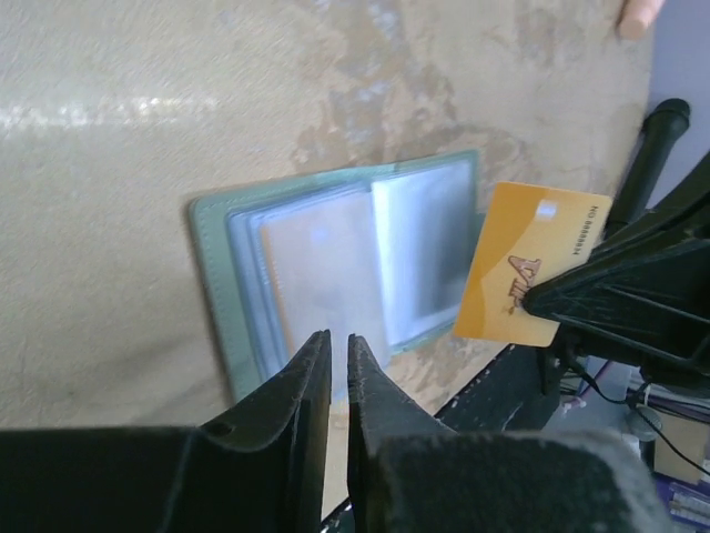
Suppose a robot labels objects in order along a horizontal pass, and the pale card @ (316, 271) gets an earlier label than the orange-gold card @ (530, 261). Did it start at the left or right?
left
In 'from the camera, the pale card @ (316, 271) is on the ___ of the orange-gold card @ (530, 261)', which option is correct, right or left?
left
